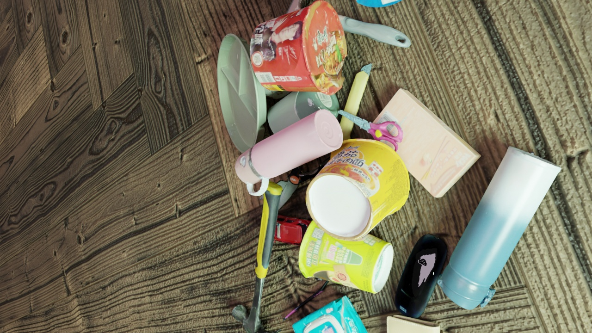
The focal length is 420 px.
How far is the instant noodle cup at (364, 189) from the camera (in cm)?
64.0
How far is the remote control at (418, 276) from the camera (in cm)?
64.0
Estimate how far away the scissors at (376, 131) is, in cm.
67.4
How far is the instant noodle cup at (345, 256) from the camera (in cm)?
67.6
